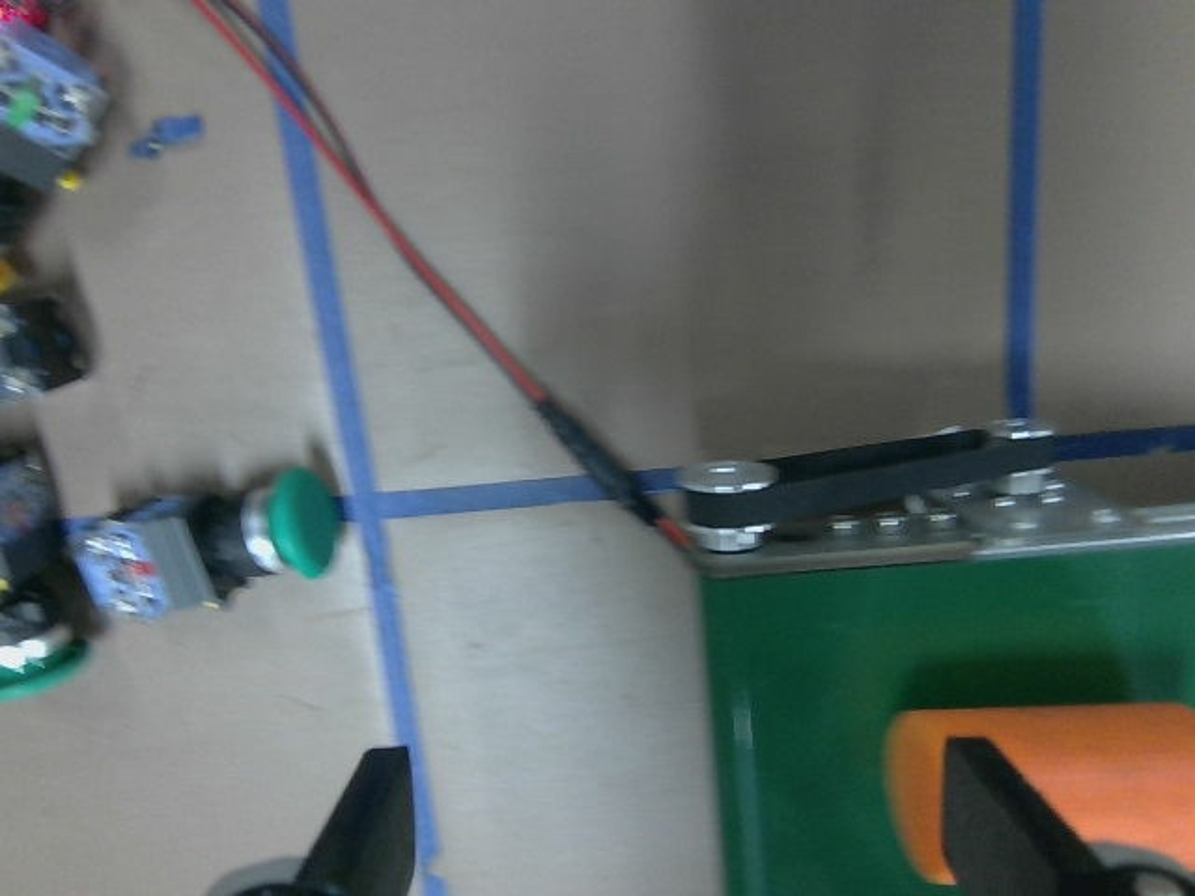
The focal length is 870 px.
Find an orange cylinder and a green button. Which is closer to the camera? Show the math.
Orange cylinder: pixel (1110, 766), depth ≈ 23.1 cm
Green button: pixel (301, 512), depth ≈ 28.6 cm
Comparison: 23.1 < 28.6
Closer: orange cylinder
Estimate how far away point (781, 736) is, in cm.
26.2
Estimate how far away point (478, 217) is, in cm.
29.0
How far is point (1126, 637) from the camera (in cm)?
25.9
